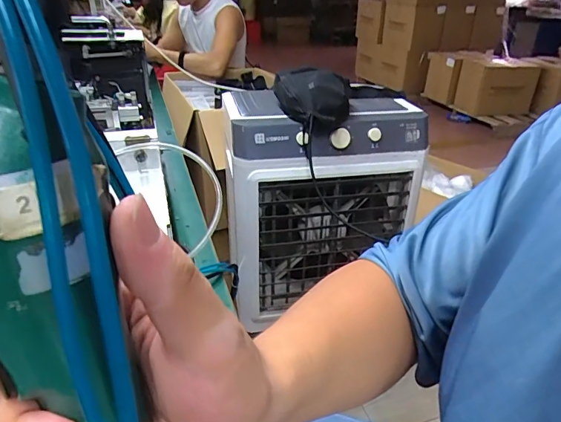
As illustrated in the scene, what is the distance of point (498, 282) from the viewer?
267mm

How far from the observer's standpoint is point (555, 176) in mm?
257

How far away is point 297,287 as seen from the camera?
102.9 centimetres

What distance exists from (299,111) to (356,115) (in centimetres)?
11.7

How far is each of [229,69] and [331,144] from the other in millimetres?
838

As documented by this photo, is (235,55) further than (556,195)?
Yes

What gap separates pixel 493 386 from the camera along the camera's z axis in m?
0.241

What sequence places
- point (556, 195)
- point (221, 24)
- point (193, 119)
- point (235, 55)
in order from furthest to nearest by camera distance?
point (235, 55) → point (221, 24) → point (193, 119) → point (556, 195)

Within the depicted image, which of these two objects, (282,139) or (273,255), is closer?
(282,139)

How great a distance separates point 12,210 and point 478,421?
0.834 feet

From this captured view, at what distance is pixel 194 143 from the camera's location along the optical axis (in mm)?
1171

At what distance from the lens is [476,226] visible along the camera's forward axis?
30.1 centimetres

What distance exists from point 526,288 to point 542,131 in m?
0.115

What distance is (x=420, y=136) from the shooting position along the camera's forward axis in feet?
2.779

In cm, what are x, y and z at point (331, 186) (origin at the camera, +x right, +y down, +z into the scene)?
(10.4, -4.9, 85.6)

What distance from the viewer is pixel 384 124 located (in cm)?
82.9

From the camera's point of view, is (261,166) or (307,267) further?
(307,267)

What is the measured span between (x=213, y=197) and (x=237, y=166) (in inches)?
5.26

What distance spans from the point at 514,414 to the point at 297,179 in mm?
638

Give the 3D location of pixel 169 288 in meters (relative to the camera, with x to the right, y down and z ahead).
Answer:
(-0.037, 0.026, 0.140)

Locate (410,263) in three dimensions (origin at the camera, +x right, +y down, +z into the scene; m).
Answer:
(0.106, 0.043, 0.343)

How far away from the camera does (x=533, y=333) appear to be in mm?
231

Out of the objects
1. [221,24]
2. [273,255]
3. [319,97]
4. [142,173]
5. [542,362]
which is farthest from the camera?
[221,24]
